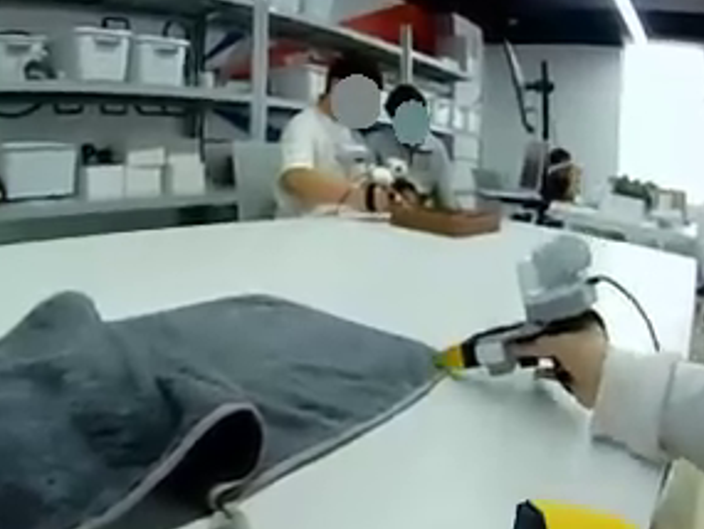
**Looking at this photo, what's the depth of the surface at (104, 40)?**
Approx. 2.01 m.

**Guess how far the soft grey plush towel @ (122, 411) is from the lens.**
Approx. 0.34 m.

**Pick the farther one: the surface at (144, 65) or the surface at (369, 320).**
The surface at (144, 65).

